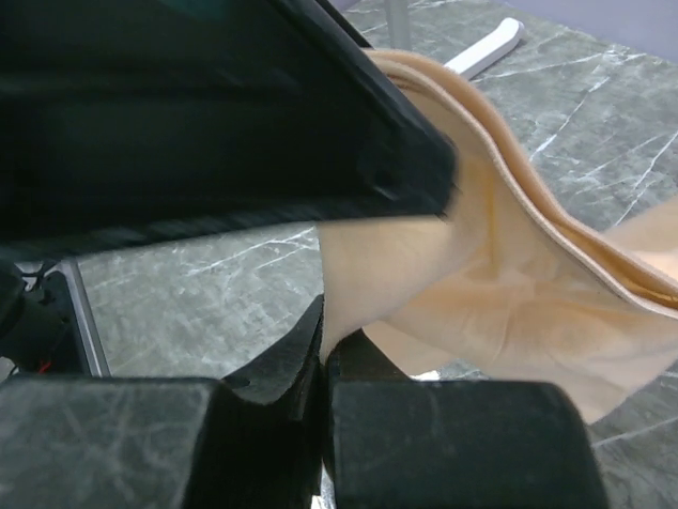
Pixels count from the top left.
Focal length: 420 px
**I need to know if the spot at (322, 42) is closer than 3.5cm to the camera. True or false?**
False

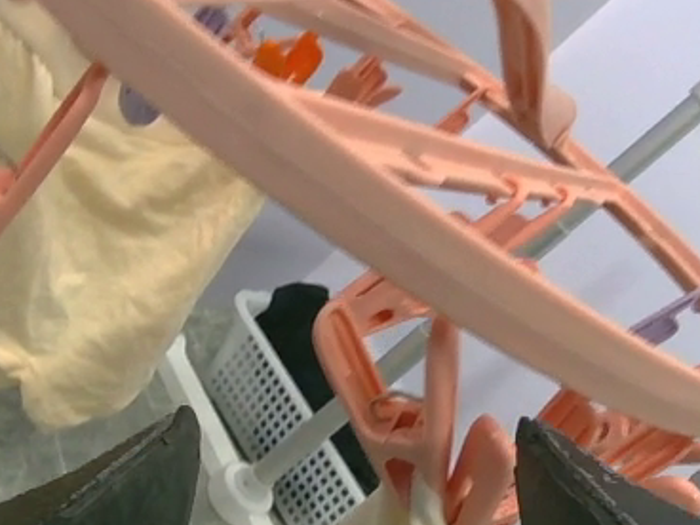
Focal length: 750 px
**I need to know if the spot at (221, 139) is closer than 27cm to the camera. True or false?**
True

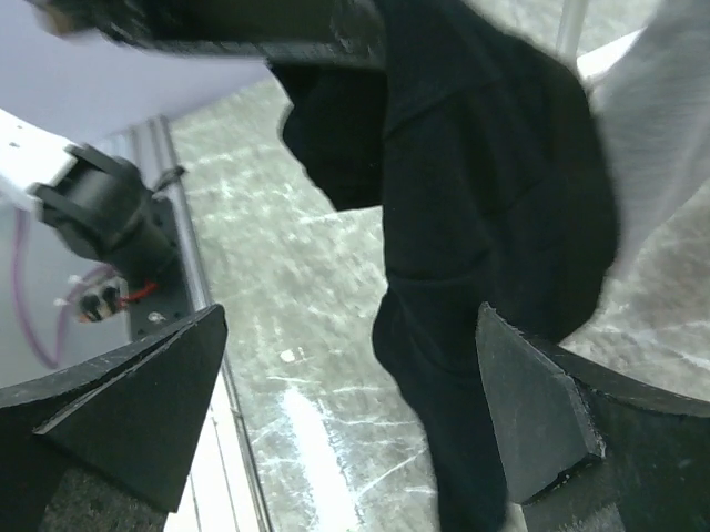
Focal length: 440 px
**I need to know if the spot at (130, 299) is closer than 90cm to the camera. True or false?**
True

